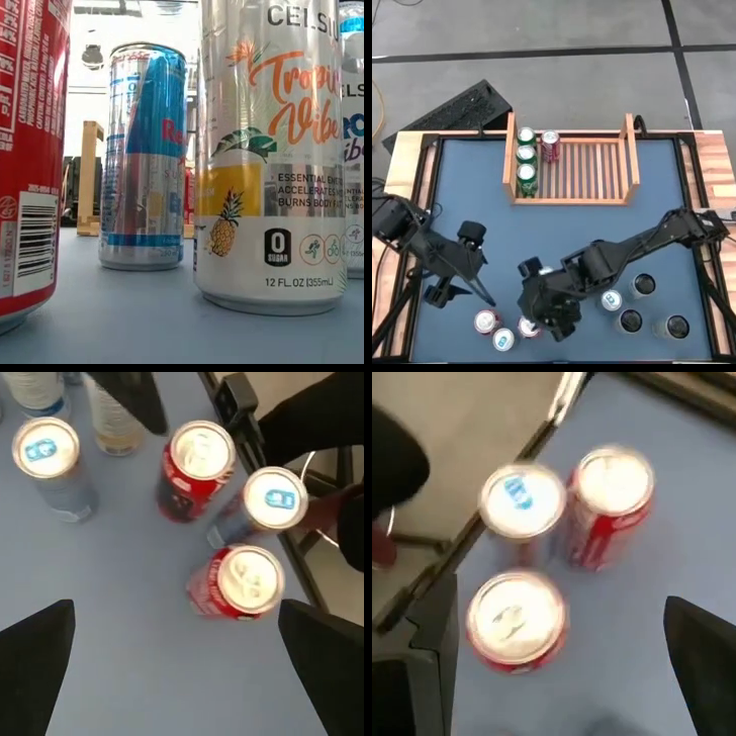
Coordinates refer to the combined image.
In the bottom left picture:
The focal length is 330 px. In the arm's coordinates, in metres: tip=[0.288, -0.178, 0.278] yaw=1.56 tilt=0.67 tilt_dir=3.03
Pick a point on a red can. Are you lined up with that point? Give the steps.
Red can: pixel (241, 578)
Spot straight below the gripper: (138, 648)
Offset right in the image ≈ 0.074 m
Offset up in the image ≈ 0.048 m
Image right, in the arm's axes = (cos(yaw), sin(yaw)) = (cos(1.56), sin(1.56)) = (0.011, 1.000)
Image up, in the arm's axes = (-sin(yaw), cos(yaw)) = (-1.000, 0.011)
Move = offset right × image right + offset up × image up = 0.074 × (0.011, 1.000) + 0.048 × (-1.000, 0.011) = (-0.047, 0.075) m
New position = tip + move = (0.288, -0.178) + (-0.047, 0.075) = (0.241, -0.103) m
Distance to move = √((-0.047)² + 0.075²) = 0.089 m
Lined up (within 0.02 m)? 0.089 ≥ 0.02, so no
